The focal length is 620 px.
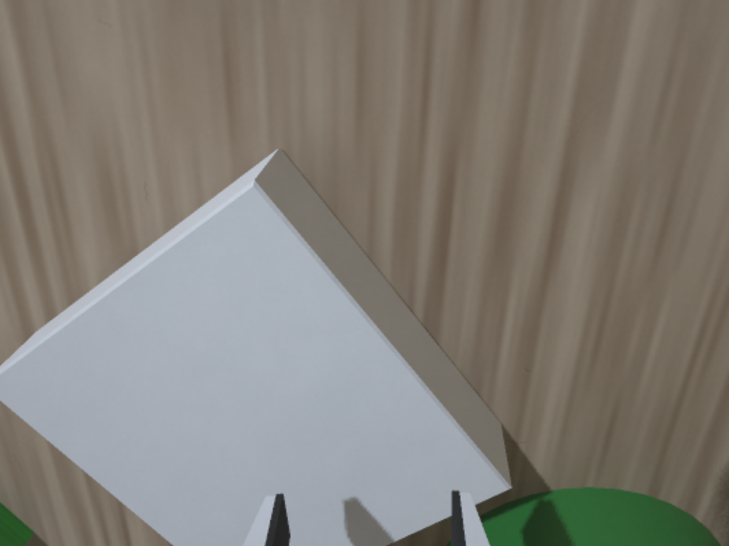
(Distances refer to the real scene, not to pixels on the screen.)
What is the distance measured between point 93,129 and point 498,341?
0.401ft

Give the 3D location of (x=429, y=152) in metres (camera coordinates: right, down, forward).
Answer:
(0.016, -0.030, 0.155)

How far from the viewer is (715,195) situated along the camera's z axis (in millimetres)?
153

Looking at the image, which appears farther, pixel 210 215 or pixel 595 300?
pixel 595 300

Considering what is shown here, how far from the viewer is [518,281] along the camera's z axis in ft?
0.553

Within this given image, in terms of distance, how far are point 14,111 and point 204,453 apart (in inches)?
3.96

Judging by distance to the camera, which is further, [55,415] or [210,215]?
[55,415]

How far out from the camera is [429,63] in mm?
146

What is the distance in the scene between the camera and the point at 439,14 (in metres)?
0.141

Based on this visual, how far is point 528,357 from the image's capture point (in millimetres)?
179

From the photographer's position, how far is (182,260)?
0.467 ft

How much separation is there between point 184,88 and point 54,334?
68 mm

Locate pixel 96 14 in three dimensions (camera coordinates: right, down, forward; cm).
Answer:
(-6.2, -6.0, 14.7)

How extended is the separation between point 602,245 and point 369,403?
74 millimetres

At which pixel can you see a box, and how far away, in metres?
[259, 387], 0.157 metres

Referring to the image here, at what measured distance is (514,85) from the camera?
0.146 meters

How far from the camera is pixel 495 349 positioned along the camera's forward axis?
0.587 ft
